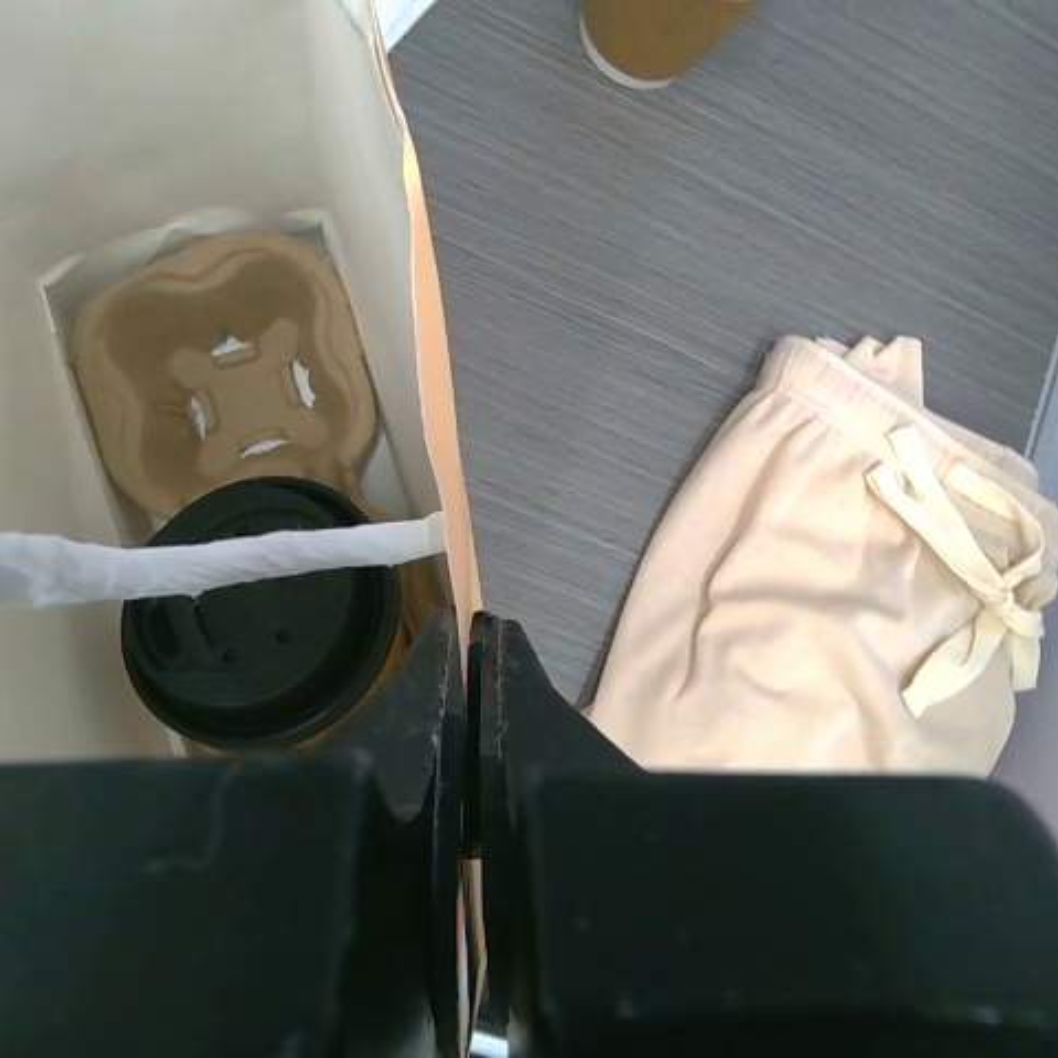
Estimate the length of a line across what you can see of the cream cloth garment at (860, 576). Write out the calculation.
Actual size ≈ 19.3 cm
Edges: (663, 517), (1041, 631)
Size in the image = √((1041 - 663)² + (631 - 517)²) = 395 px
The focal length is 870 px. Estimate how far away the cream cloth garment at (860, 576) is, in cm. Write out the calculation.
Distance = focal length · actual size / size in the image = 870 · 19.3 / 395 = 42.5 cm
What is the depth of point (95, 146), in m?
0.246
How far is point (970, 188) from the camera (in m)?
0.474
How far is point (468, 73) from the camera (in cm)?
41.1
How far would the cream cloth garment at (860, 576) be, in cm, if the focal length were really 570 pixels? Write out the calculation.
Distance = focal length · actual size / size in the image = 570 · 19.3 / 395 = 27.9 cm
